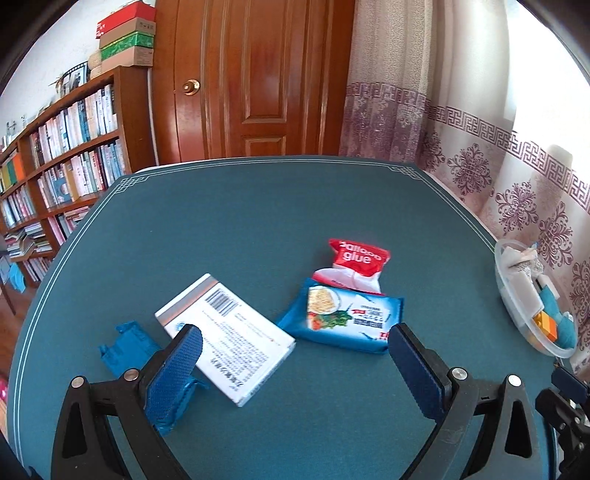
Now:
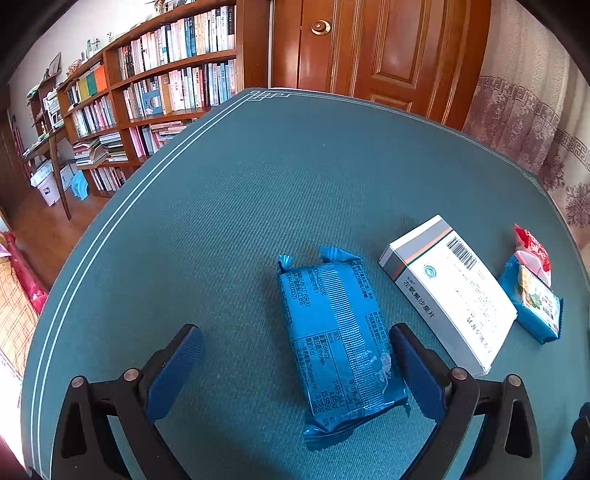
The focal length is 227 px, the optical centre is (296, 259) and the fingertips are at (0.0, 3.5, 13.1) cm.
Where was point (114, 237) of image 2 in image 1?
[37, 331]
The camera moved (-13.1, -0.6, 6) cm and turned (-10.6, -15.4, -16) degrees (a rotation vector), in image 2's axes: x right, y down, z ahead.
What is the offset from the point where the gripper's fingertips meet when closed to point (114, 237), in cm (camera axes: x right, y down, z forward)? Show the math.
Match in image 1: (37, 331)
Lens distortion: too large to triangulate
Estimated depth ≈ 15.0 cm
Right of the camera ≈ -15.8 cm
Down from the camera ≈ -1.9 cm
From the fingertips = (right, down, depth) - fingertips = (-15.8, -1.9, 15.0) - (0.0, 3.5, 13.1) = (-15.8, -5.4, 1.9) cm
Would the fingertips close on that exact spot? no
